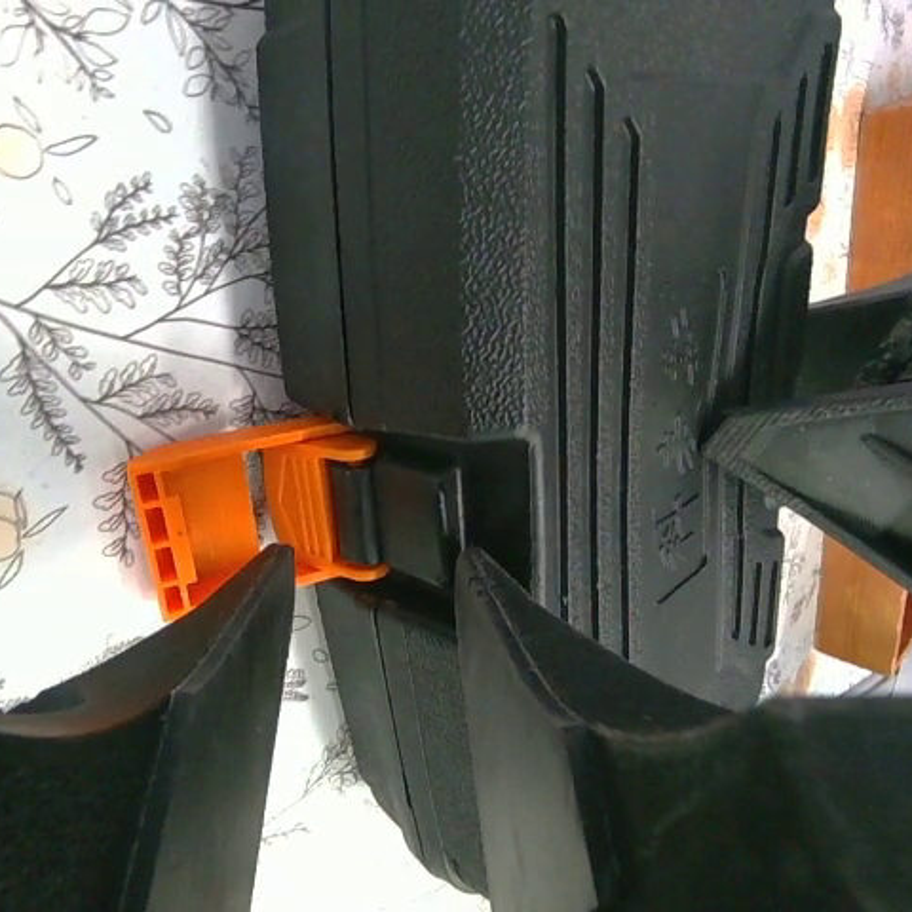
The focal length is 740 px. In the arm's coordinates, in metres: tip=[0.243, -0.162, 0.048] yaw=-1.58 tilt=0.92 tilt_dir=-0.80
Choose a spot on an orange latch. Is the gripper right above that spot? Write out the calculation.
Orange latch: pixel (192, 483)
Going straight down, the gripper lands at: (345, 546)
Error right in the image ≈ -0.021 m
Error up in the image ≈ 0.013 m
Image right, in the arm's axes = (cos(yaw), sin(yaw)) = (cos(-1.58), sin(-1.58)) = (-0.009, -1.000)
Image up, in the arm's axes = (-sin(yaw), cos(yaw)) = (1.000, -0.009)
Move = error right · image right + error up · image up = -0.021 · (-0.009, -1.000) + 0.013 · (1.000, -0.009) = (0.013, 0.021) m
Target = tip + move = (0.243, -0.162) + (0.013, 0.021) = (0.256, -0.141) m
Length of the move = √(0.013² + 0.021²) = 0.025 m
Lined up (within 0.02 m)? 0.025 ≥ 0.02, so no
